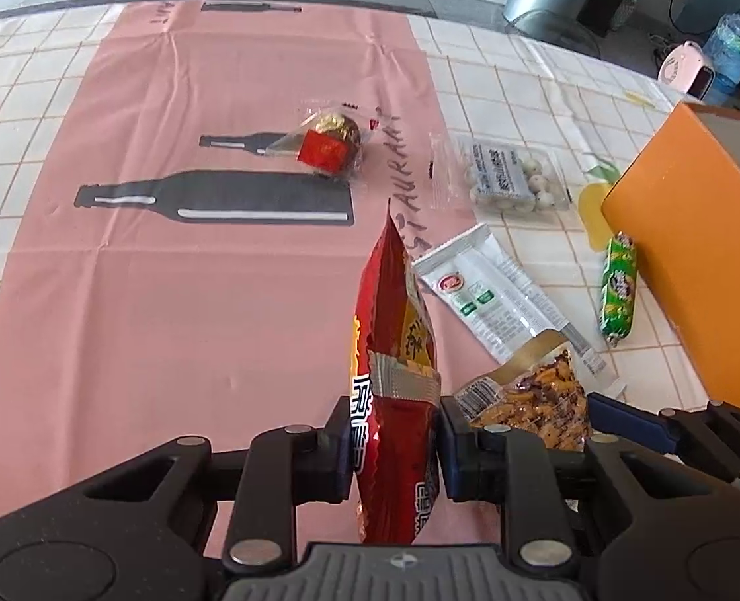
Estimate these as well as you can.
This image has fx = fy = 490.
the surface at x=107, y=385 z distance from camera: 20.9 cm
camera range to the red snack bag: 12.5 cm
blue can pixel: can't see any blue can
the surface at x=514, y=186 vs the worktop at x=135, y=313 depth delta: 8.5 cm
